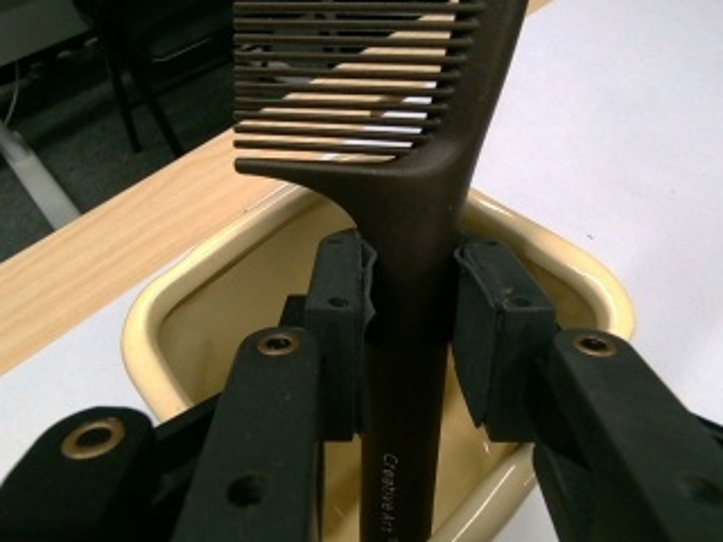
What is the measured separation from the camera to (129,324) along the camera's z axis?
0.10 m

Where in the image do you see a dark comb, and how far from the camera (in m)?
(410,226), 0.088 m

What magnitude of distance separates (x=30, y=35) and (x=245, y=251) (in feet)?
4.68

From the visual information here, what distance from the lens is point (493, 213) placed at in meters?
0.11

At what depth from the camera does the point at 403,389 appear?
9.7 centimetres

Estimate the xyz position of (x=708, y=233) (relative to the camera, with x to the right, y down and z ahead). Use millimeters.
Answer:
(173, -19, 238)

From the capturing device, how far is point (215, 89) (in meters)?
1.46

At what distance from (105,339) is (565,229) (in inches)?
9.08

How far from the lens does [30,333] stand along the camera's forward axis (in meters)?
0.26

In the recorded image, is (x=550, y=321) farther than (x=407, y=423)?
No

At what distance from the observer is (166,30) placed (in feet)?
2.88

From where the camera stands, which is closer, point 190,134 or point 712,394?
point 712,394

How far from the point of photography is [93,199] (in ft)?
3.97

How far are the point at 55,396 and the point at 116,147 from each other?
1.29 meters

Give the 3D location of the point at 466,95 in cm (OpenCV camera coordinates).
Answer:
(1.8, -3.0, 8.4)

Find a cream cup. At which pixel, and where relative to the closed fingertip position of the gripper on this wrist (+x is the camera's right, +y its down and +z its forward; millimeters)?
(238,281), offset (-43, -4, 7)

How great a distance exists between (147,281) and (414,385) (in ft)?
0.65

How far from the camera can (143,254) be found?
28.7 centimetres

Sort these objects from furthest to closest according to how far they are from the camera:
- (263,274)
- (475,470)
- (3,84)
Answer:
1. (3,84)
2. (475,470)
3. (263,274)
